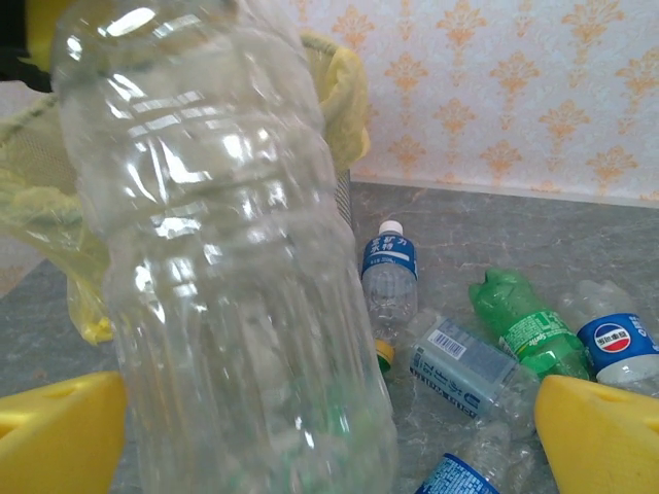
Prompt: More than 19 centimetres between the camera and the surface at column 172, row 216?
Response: No.

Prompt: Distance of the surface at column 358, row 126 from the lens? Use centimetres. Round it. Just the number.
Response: 28

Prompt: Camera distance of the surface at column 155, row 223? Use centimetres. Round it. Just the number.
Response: 8

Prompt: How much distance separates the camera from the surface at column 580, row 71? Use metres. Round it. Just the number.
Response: 0.49

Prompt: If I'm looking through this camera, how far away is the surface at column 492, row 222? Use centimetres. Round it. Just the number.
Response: 55

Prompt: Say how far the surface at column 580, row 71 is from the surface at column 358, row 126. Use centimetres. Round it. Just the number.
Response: 38

